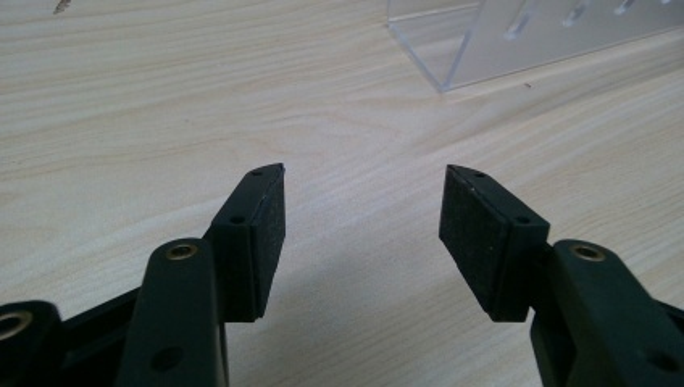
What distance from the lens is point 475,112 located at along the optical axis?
18.3cm

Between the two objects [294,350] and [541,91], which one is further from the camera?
[541,91]

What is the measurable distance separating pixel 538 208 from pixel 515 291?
0.298ft

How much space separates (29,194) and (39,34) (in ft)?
0.339

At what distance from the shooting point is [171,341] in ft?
0.164

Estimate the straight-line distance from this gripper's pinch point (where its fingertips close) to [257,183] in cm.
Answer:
3.8

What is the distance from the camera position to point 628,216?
0.515 feet

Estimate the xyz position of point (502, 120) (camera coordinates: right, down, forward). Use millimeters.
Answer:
(84, -39, 182)

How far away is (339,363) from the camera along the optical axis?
116mm

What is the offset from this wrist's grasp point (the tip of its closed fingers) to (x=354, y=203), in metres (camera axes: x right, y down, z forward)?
(-0.005, 0.002, 0.036)

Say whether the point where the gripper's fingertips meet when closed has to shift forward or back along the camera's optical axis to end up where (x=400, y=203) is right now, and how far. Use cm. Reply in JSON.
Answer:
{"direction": "forward", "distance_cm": 3.8}

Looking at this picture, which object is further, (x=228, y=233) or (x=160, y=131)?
(x=160, y=131)

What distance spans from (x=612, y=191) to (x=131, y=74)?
24.1 cm

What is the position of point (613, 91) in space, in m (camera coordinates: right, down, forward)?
(0.159, -0.060, 0.204)

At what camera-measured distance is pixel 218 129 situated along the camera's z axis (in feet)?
0.530

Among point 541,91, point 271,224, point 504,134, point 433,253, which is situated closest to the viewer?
point 271,224

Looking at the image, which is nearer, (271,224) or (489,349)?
(271,224)

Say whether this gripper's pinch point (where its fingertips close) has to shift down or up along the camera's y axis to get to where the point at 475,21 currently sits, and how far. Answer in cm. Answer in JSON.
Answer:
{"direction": "up", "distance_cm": 7.6}

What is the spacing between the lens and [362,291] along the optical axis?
12.9cm

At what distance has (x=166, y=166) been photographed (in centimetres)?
14.9

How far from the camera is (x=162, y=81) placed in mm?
174

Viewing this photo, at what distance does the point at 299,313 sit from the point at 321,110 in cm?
9.8

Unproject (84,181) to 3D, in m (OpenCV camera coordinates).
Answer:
(-0.105, -0.005, 0.141)

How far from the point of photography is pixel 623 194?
6.44 inches

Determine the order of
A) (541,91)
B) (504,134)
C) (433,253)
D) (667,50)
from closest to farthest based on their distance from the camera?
(433,253) → (504,134) → (541,91) → (667,50)

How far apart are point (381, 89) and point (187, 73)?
0.100 meters

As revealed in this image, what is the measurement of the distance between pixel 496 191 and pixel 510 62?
133 millimetres
